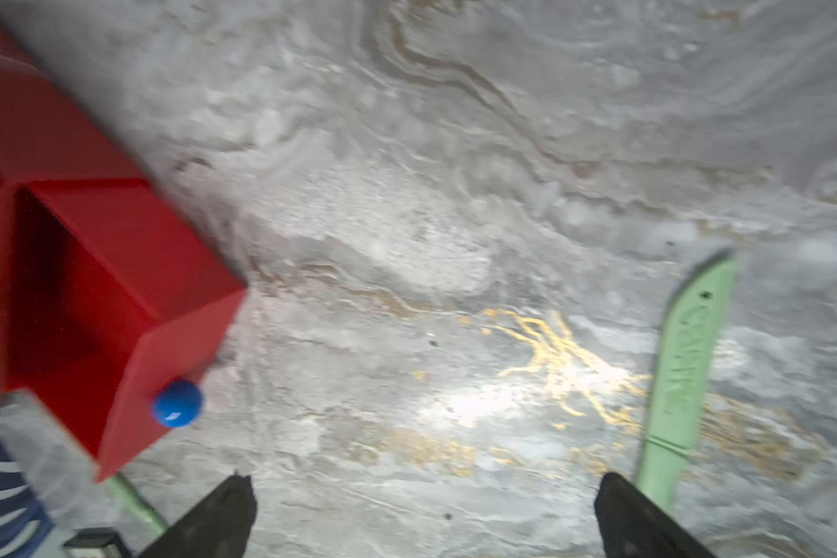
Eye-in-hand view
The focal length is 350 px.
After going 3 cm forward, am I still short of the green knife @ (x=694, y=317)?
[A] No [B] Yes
B
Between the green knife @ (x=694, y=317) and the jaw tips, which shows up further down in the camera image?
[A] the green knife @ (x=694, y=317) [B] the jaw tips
B
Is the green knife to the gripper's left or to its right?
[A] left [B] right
B
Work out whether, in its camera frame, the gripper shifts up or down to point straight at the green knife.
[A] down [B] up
B
